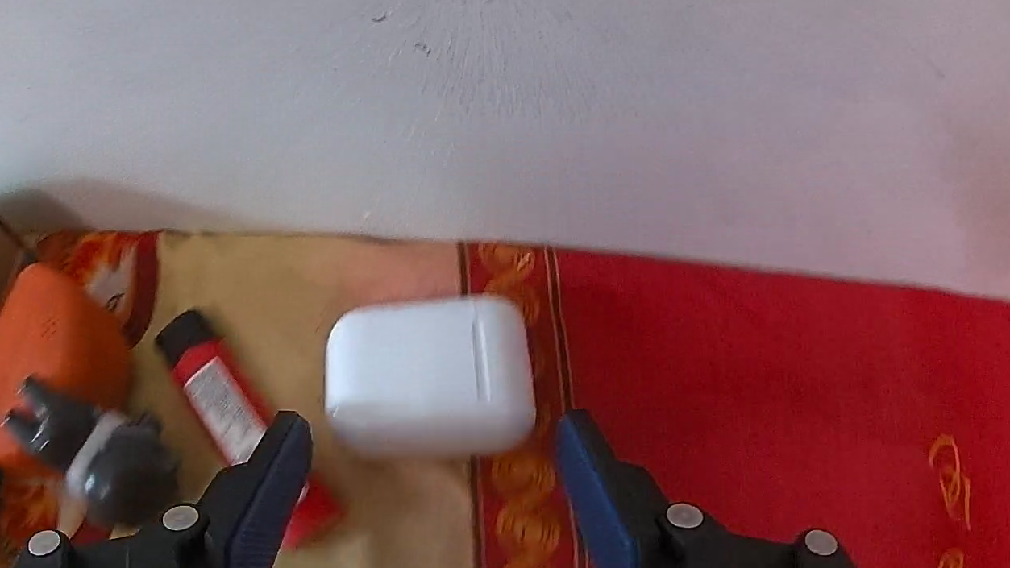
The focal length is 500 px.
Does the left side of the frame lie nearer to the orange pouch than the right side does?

yes

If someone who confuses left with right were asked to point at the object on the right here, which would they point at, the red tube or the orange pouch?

the orange pouch

